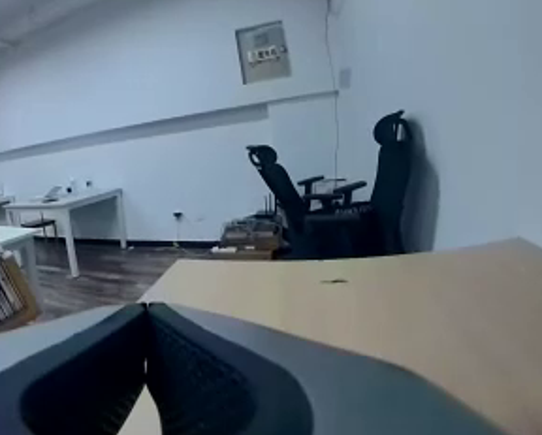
[request] Give me the range from the camera to the spot at [313, 68]. (in meters) Tell me briefly.
[reply] Looks like 2.33 m.
[request] How far is the spot at [170, 147] from me, looking through this camera? (in meters) Tell me briefly.
[reply] I'd say 2.64 m.
[request] Estimate, in the real 3D scene, the distance from the spot at [17, 34] to the spot at [170, 147]. (in meters) Tell me briefly.
[reply] Roughly 2.49 m.
[request] Range to the spot at [339, 230]? (in meters) Tell me briefly.
[reply] The camera is 1.32 m from the spot at [339, 230].
[request] The spot at [215, 95] is how far from the camera? (in meters) Tell me briefly.
[reply] It's roughly 2.42 m from the lens.
[request] Tell me the distance from the viewpoint to the spot at [245, 89]. (in meters) Tell me briefly.
[reply] I'd say 2.40 m.
[request] Please report the distance between the lens and the spot at [17, 34]. (in meters) Tell me briefly.
[reply] 1.99 m.
